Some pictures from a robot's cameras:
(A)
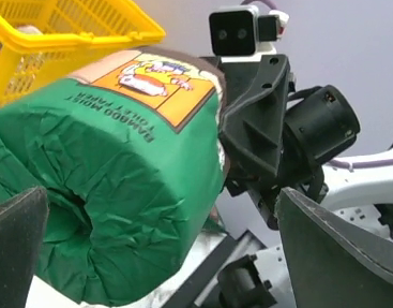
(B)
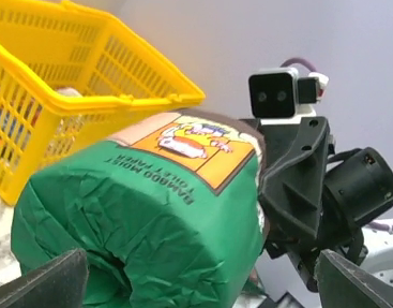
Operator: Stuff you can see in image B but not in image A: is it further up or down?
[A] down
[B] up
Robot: [B] up
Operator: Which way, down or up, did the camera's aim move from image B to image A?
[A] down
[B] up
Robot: [A] down
